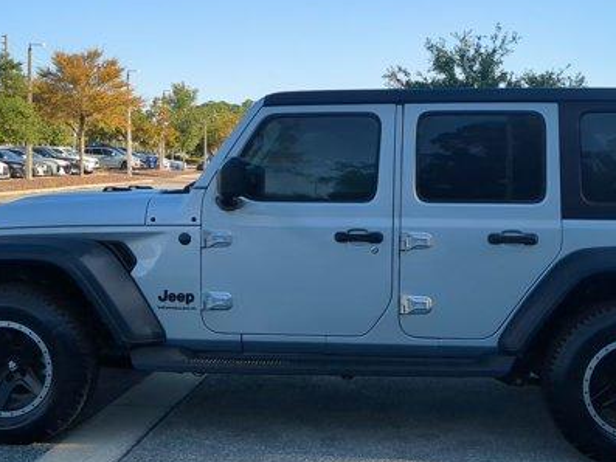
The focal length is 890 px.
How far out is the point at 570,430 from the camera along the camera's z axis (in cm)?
454

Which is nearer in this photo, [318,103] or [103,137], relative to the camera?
[318,103]

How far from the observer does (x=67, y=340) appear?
4841 millimetres

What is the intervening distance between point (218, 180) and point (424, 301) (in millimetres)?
1279

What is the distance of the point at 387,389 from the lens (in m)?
6.12

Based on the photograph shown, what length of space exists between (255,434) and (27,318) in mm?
1420

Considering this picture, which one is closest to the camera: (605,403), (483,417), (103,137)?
(605,403)

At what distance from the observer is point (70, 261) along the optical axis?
15.7 ft

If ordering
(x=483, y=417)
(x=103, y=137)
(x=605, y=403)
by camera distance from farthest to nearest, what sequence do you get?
1. (x=103, y=137)
2. (x=483, y=417)
3. (x=605, y=403)

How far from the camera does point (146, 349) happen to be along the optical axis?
16.1 ft

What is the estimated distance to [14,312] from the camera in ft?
16.0

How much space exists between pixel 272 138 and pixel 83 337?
150 cm

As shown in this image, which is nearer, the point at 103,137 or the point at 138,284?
the point at 138,284

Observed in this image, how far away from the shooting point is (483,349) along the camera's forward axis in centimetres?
470

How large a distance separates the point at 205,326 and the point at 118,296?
488 millimetres

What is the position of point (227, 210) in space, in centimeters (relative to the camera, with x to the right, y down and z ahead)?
(-43, -11, 483)

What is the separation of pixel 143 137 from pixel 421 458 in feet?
210

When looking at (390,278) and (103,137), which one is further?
(103,137)

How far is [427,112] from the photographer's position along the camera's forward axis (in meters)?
4.80

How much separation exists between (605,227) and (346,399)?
2.16 meters

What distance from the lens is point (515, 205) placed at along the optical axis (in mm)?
4674

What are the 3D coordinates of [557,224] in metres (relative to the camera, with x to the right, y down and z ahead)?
(1.32, -0.04, 4.62)

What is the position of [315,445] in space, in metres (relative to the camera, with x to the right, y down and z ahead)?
(0.04, 1.19, 4.94)
